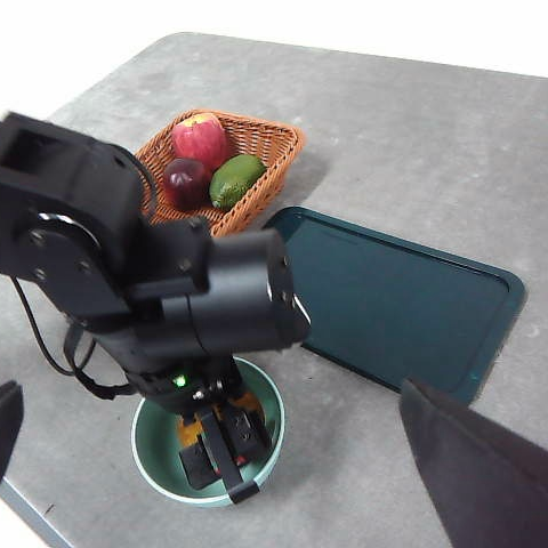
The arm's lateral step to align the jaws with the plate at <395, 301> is 176 mm right.
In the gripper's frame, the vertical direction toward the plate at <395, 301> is down.
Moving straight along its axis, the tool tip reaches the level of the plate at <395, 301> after 345 mm.
